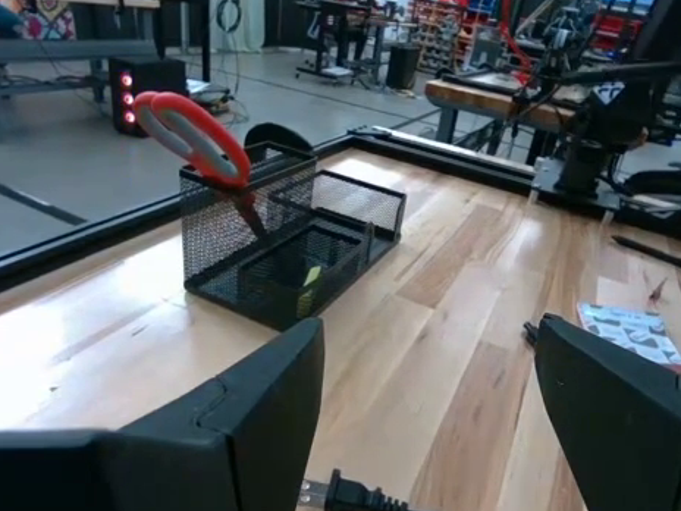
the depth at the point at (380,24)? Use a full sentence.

The point at (380,24) appears at a camera distance of 4177 millimetres.

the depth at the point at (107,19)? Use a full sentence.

The point at (107,19) appears at a camera distance of 3402 millimetres.

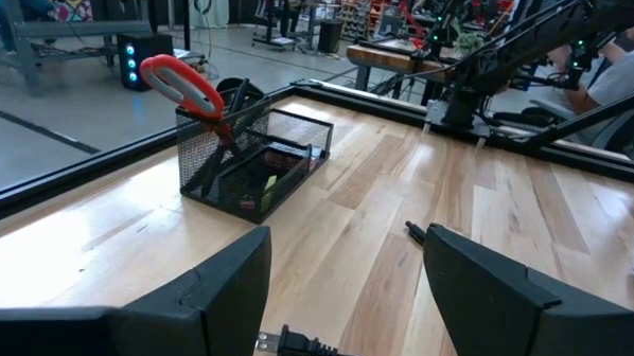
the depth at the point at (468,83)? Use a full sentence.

The point at (468,83) appears at a camera distance of 630 millimetres.

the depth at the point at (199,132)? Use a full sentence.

The point at (199,132) appears at a camera distance of 351 millimetres.

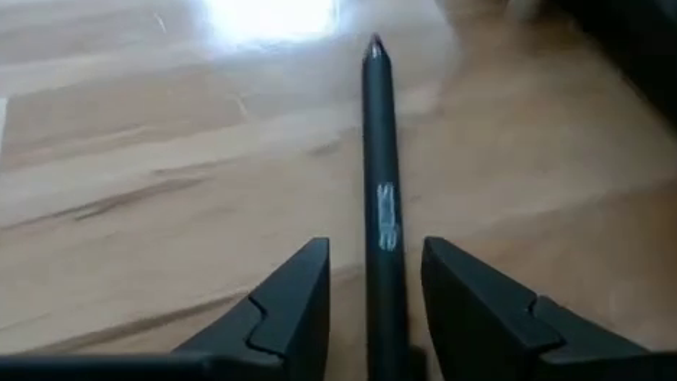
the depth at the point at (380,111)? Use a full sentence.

The point at (380,111) appears at a camera distance of 141 millimetres.

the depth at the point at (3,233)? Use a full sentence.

The point at (3,233) appears at a camera distance of 127 millimetres.

